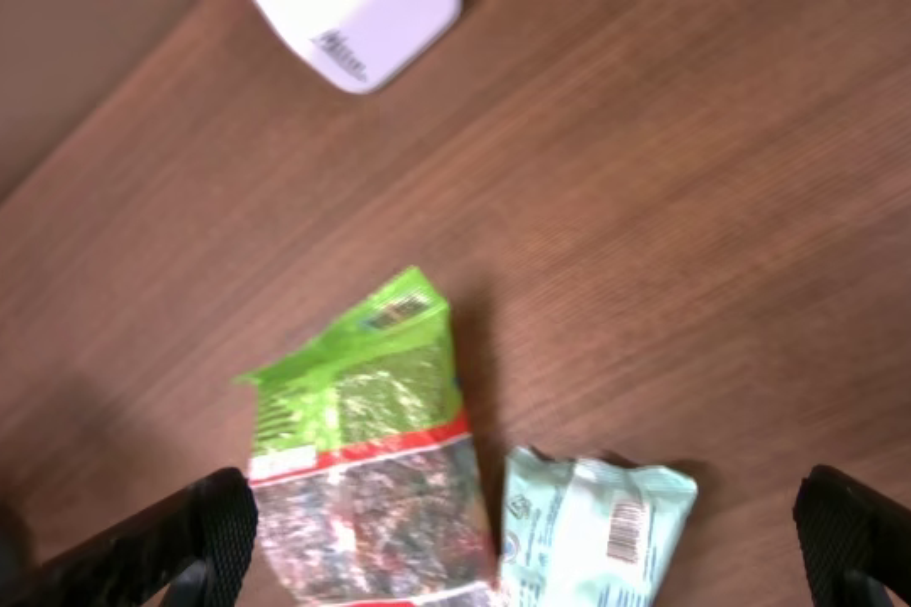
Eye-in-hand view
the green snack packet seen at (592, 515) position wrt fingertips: right: 2.8 cm, down: 11.2 cm and forward: 10.0 cm
